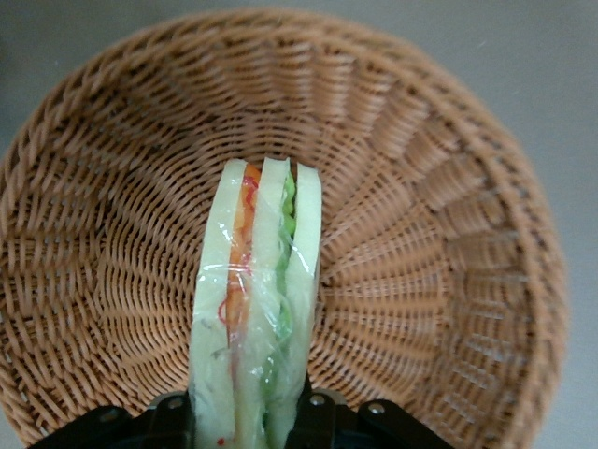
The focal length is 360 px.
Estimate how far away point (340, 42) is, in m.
0.160
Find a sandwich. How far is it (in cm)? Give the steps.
Pixel: (257, 310)
Edges: (194, 299), (314, 311)
Apparent size = √((314 − 194)² + (311 − 299)²) = 121 px
Actual size ≈ 4.7 cm
Distance = focal length × actual size ÷ apparent size = 360 × 4.7 ÷ 121 = 14.0 cm
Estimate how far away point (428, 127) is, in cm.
17.3
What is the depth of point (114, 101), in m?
0.179
